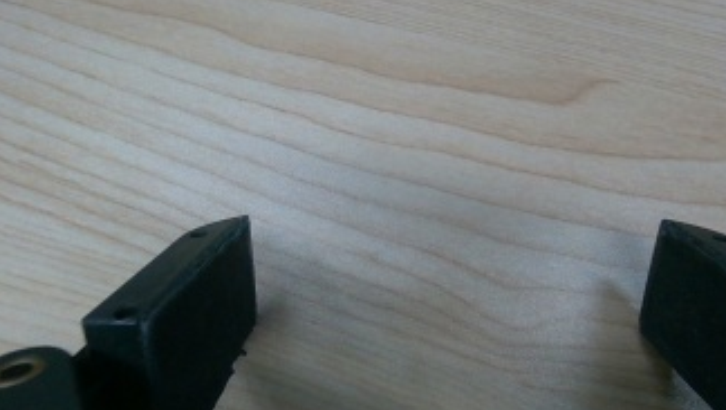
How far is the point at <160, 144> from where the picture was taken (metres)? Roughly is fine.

Roughly 0.13 metres.

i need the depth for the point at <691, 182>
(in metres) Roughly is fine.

That's 0.11 metres.

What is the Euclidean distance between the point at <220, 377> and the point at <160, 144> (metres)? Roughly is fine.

My estimate is 0.07 metres.

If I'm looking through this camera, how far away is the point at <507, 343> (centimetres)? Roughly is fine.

About 10 centimetres.

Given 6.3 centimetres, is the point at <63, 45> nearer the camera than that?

No.

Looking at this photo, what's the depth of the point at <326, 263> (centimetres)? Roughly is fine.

Somewhere near 11 centimetres.

